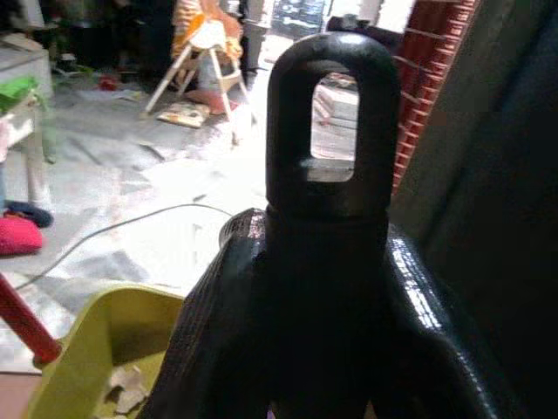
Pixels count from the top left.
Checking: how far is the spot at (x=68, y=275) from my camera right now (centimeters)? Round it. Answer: ~107 cm.
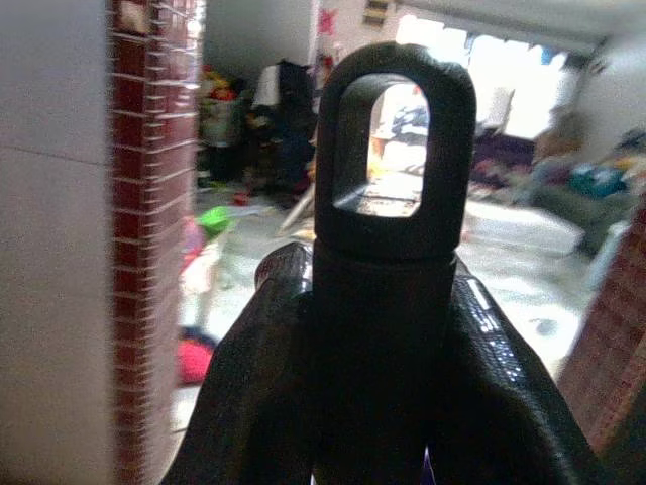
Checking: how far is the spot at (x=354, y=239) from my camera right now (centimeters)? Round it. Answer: ~6 cm.
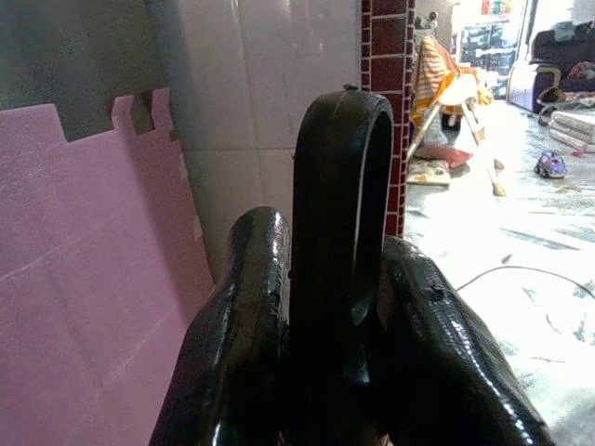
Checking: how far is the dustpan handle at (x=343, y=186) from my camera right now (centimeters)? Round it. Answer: ~6 cm.
